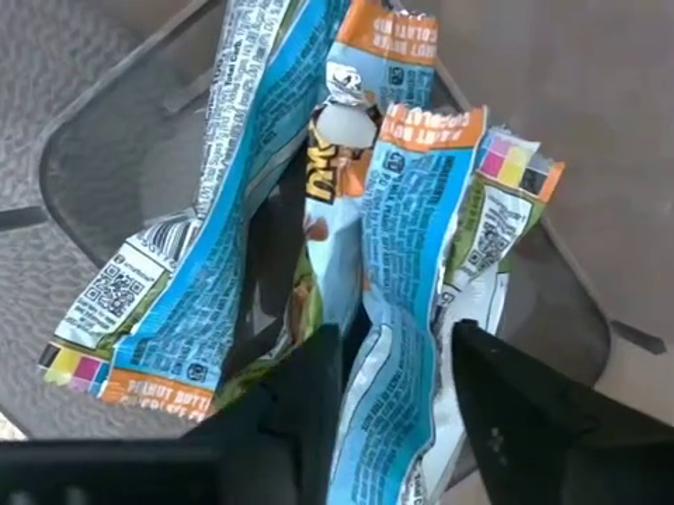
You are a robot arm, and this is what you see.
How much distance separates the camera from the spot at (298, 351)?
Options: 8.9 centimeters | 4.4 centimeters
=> 8.9 centimeters
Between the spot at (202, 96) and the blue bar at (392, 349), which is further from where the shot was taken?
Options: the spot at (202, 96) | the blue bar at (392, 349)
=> the spot at (202, 96)
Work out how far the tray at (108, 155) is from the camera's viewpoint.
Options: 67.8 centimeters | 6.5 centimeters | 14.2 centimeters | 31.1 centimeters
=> 14.2 centimeters
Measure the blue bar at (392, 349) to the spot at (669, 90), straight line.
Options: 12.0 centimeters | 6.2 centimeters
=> 12.0 centimeters
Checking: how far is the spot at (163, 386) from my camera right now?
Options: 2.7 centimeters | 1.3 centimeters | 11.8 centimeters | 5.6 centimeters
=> 11.8 centimeters
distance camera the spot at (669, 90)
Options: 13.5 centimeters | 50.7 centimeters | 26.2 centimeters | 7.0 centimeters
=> 13.5 centimeters
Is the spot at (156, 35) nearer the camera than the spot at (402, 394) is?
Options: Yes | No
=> No
